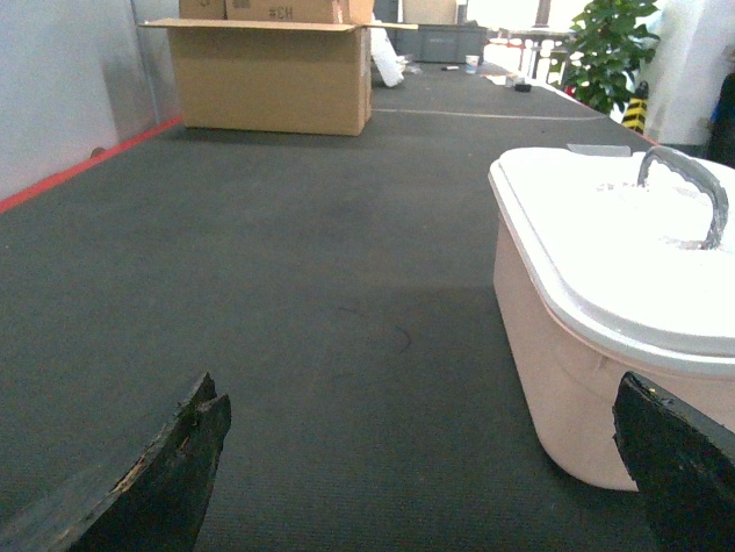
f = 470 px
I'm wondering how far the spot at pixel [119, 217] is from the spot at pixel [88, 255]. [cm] 12.8 centimeters
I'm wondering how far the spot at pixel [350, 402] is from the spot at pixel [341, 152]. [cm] 76.6 centimeters
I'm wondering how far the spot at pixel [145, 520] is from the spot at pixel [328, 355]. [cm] 37.5 centimeters
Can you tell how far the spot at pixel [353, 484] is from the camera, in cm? 32.6 centimeters
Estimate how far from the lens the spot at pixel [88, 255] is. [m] 0.618 meters
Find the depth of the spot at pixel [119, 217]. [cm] 72.9 centimeters
